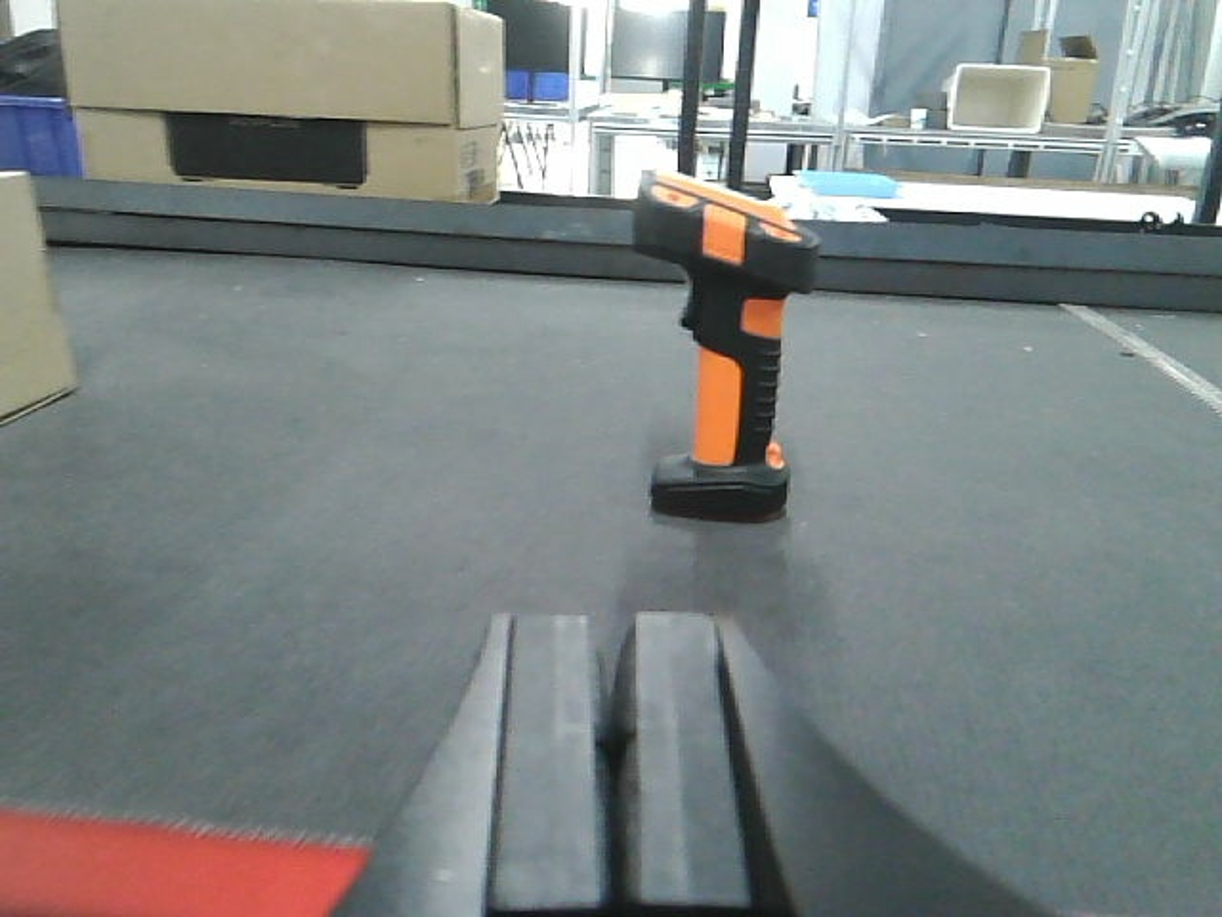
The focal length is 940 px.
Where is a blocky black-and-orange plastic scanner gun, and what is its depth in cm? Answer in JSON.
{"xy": [745, 256], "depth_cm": 46.6}
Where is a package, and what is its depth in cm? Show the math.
Pixel: (354, 157)
Opposite edges: (285, 190), (288, 119)
Size in the image = √((288 − 285)² + (190 − 119)²) = 71 px
Actual size ≈ 8.4 cm
Depth = focal length × actual size / size in the image = 940 × 8.4 / 71 = 111.2 cm
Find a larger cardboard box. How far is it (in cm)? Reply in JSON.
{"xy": [405, 62], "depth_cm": 110.1}
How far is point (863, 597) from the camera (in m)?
0.459
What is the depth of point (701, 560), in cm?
48.7
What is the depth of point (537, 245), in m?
1.126
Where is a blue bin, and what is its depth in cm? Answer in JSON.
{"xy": [41, 144], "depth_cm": 182.7}
